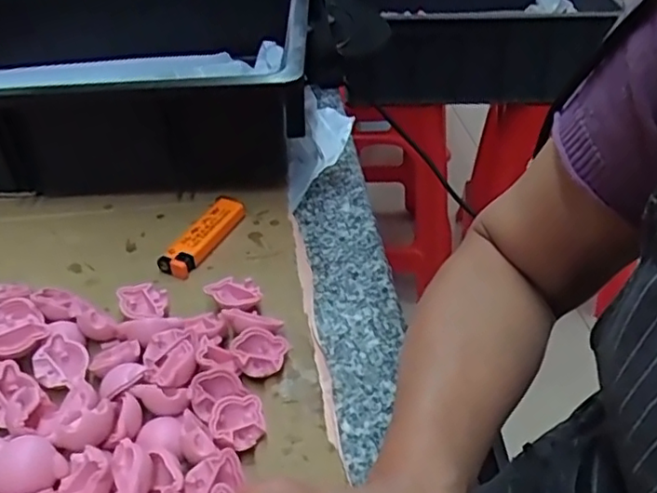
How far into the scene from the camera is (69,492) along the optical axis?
288 mm

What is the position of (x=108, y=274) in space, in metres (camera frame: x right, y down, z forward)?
(-0.153, 0.020, 0.439)

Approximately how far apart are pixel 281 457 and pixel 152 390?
0.075 metres

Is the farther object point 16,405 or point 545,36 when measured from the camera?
point 545,36

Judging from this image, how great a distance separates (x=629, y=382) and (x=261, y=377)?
19.1 centimetres

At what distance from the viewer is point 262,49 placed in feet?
2.352

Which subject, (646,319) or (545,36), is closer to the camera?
(646,319)

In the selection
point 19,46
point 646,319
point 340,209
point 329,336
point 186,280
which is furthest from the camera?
point 19,46

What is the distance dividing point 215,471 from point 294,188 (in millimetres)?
277

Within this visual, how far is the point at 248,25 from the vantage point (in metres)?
0.745

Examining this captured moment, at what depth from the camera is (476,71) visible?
1.227 m

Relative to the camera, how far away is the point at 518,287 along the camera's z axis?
0.348 meters

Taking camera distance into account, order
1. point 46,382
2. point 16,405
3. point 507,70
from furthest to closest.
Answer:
point 507,70
point 46,382
point 16,405

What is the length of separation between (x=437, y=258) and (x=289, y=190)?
3.431 ft

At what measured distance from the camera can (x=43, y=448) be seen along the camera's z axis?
0.293 m

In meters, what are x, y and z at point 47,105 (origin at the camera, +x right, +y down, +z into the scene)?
(-0.201, -0.101, 0.451)

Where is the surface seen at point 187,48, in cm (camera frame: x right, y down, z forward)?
(-14.8, -20.7, 65.9)

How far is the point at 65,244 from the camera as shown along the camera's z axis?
46.4 cm

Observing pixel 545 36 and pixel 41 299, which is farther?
pixel 545 36

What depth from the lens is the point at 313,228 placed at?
49.0cm

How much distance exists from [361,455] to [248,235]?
0.673 ft

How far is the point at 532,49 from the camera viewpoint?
127.4cm

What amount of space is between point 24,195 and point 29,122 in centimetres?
6.4
